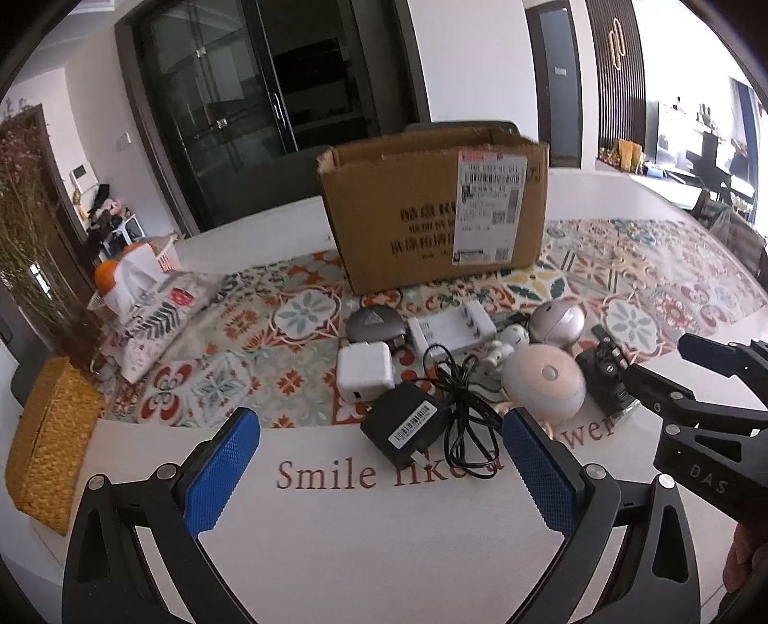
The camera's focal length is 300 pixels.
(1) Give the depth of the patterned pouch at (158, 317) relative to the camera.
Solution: 33.8 centimeters
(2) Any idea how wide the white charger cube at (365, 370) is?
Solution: 4.7 centimeters
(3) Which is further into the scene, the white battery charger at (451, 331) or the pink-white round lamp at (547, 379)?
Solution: the white battery charger
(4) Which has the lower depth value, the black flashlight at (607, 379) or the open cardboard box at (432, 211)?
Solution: the black flashlight
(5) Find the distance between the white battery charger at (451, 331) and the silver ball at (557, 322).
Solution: 10.2 centimeters
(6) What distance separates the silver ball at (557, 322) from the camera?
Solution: 23.3 centimeters
